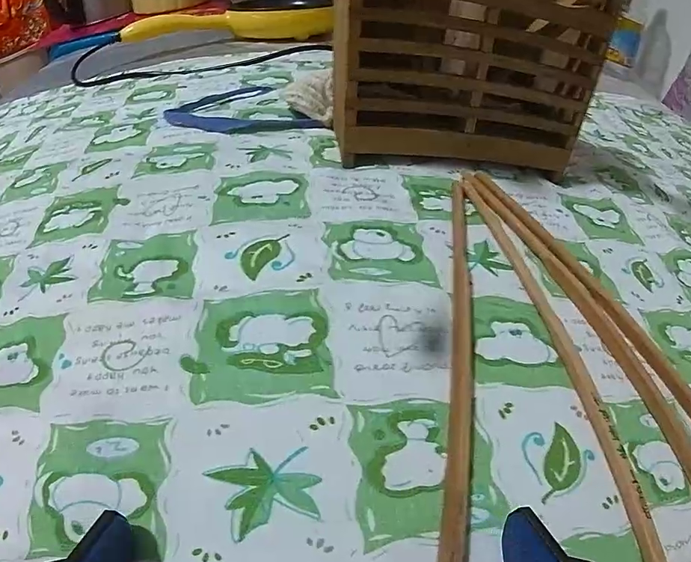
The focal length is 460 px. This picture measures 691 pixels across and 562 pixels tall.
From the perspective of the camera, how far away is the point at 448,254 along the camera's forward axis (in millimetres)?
195

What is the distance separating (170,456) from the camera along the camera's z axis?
11.5 cm

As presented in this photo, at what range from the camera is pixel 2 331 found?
5.72 inches

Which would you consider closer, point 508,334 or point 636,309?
point 508,334

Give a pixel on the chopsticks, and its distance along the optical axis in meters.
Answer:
(564, 355), 0.155 meters

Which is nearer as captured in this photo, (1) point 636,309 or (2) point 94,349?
(2) point 94,349

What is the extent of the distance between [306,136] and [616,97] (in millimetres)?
446

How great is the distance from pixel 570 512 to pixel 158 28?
0.612 meters

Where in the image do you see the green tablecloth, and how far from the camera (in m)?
[168, 325], 0.152 m

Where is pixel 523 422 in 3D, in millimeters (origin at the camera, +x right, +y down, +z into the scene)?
(58, 43, 135)

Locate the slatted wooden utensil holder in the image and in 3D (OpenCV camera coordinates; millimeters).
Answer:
[467,78], at (64, -109, 221)

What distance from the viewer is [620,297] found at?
188 mm

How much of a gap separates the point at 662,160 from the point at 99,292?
44.4cm

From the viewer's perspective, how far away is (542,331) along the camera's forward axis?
0.166m

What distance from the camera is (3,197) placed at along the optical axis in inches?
8.79

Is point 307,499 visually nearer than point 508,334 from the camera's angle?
Yes

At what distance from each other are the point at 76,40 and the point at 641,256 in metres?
0.919

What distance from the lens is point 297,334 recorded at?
0.154 m

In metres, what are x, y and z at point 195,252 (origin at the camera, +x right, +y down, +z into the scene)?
(-0.061, -0.013, 0.182)

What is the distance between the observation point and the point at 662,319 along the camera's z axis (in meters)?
0.181
